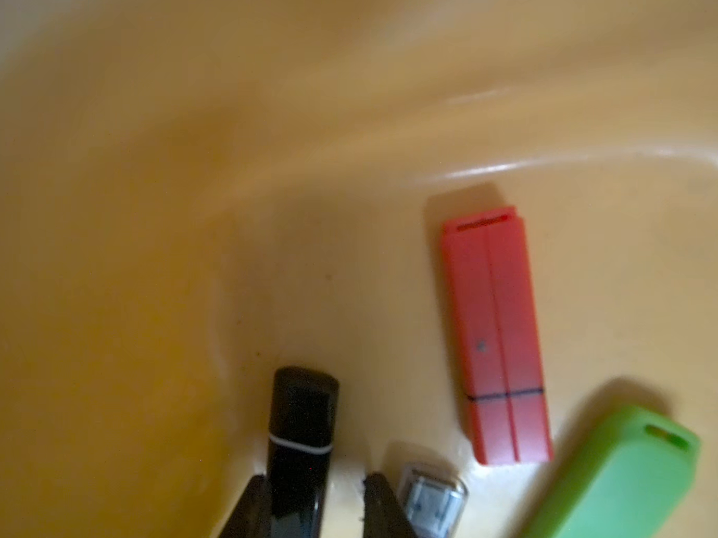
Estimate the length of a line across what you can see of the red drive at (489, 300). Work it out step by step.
Physical size ≈ 5.7 cm
Edge pixels: (479, 213), (509, 464)
Apparent size = √((509 - 479)² + (464 - 213)²) = 253 px
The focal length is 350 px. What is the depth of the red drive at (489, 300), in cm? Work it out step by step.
Distance = focal length × physical size / apparent size = 350 × 5.7 / 253 = 7.9 cm
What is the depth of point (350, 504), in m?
0.103
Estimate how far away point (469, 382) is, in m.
0.083
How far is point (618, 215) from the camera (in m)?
0.078
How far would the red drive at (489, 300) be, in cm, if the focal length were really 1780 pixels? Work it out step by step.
Distance = focal length × physical size / apparent size = 1780 × 5.7 / 253 = 40.1 cm
